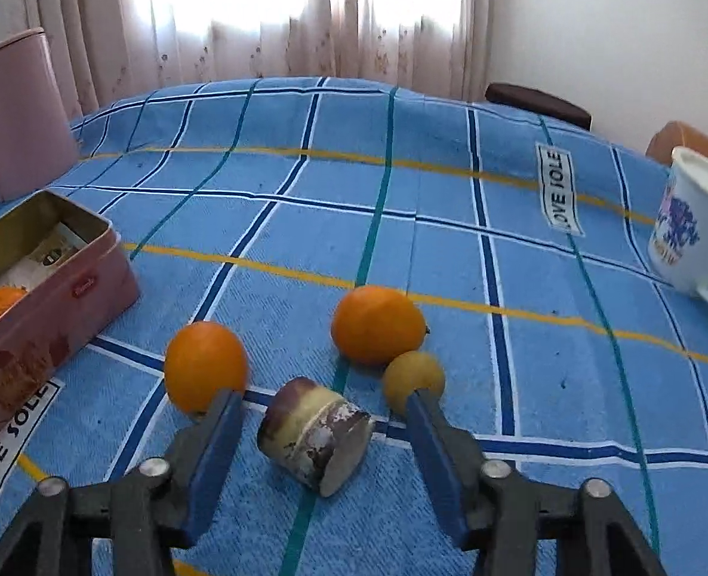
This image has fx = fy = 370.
how far away is the point at (409,210) from the camera in this shot
A: 81.5 centimeters
B: 25.9 centimeters
C: 45.9 centimeters
Answer: B
How far from the camera would you say the point at (229,359) is?
A: 13.1 centimeters
B: 28.5 centimeters
C: 19.3 centimeters
D: 8.9 centimeters
Answer: A
Let me know the depth of the point at (141,411).
A: 6.7 centimeters
B: 27.2 centimeters
C: 13.4 centimeters
Answer: C
